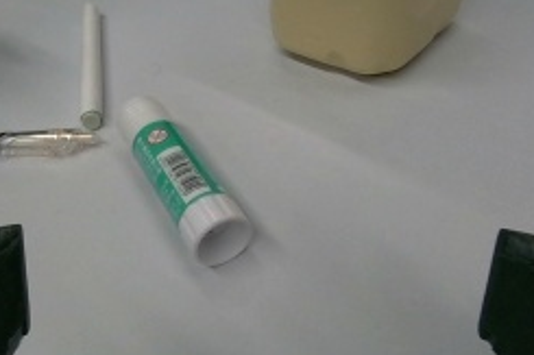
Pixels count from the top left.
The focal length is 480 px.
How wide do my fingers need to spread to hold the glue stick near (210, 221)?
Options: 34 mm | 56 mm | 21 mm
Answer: 21 mm
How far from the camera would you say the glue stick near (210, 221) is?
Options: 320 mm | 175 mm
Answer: 175 mm
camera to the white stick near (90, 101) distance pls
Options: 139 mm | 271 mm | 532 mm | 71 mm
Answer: 271 mm
